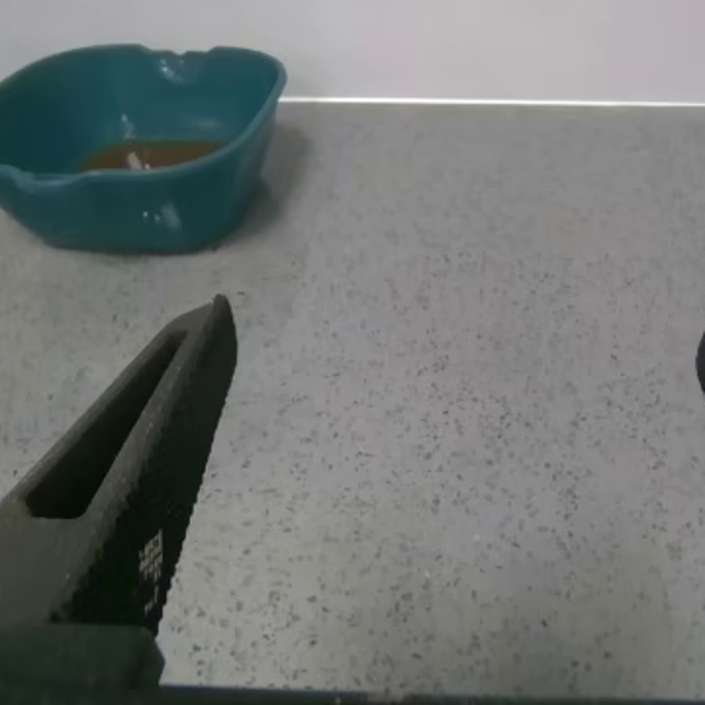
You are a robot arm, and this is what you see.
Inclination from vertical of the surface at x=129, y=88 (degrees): 14
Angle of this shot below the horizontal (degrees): 43
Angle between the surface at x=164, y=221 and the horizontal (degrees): 70
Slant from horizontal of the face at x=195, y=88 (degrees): 74
